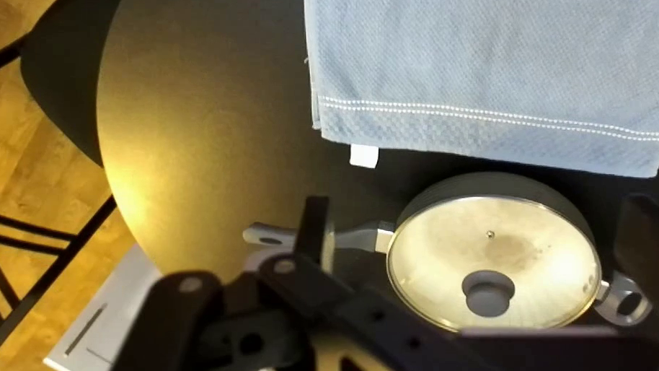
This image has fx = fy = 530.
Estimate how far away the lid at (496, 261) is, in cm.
65.1
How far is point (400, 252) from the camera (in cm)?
67.9
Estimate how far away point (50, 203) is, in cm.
215.4
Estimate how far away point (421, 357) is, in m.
0.082
